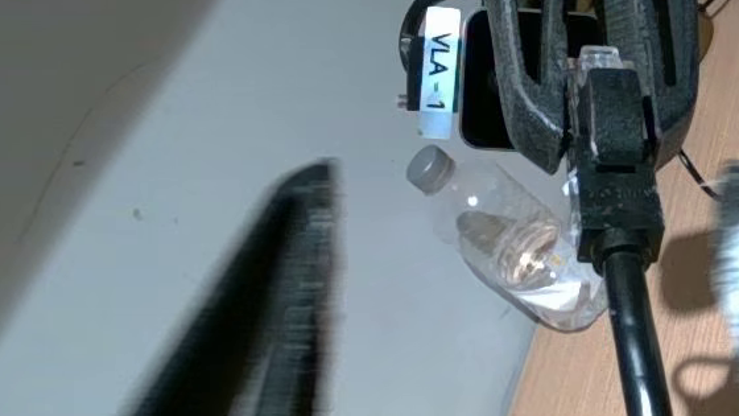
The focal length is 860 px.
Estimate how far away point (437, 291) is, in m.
0.661
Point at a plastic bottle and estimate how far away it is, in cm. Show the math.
Location: (515, 243)
Endpoints: (472, 270), (540, 202)
Size in the image = √((540 - 472)² + (270 - 202)²) = 96 px
Real size ≈ 7.3 cm
Distance from the camera = focal length × real size / size in the image = 860 × 7.3 / 96 = 65.4 cm
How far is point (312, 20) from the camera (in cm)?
63.7
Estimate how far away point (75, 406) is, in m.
0.483
